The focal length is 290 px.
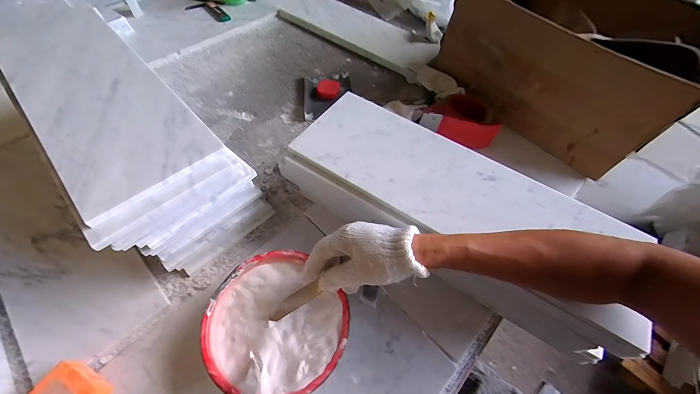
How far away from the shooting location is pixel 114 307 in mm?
394

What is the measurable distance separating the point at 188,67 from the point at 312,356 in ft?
2.35

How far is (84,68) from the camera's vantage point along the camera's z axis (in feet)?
1.39

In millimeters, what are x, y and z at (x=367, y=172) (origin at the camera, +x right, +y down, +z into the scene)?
(24, -32, 396)

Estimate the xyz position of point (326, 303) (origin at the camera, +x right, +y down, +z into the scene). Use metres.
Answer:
(-0.030, 0.133, 0.369)

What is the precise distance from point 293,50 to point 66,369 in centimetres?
74.9

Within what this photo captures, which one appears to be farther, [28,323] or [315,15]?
[315,15]

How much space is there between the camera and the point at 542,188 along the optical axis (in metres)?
0.39

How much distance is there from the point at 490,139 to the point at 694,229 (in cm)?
122.3

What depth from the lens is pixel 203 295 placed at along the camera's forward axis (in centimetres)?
41.4

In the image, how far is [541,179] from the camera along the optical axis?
0.58 m

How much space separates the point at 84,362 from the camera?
0.35m

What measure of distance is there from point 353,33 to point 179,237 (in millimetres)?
696

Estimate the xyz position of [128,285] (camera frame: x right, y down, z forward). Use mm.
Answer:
(-306, 123, 408)

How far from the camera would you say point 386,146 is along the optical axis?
0.42 m

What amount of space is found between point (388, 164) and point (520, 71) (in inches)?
13.91

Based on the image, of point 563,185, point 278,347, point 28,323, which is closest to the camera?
point 278,347

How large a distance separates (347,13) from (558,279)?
0.87 metres

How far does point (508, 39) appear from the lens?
0.54m

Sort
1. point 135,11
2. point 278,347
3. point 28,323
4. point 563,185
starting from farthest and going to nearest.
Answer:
point 135,11, point 563,185, point 28,323, point 278,347

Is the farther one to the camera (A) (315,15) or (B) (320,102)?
(A) (315,15)

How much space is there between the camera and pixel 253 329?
347 millimetres
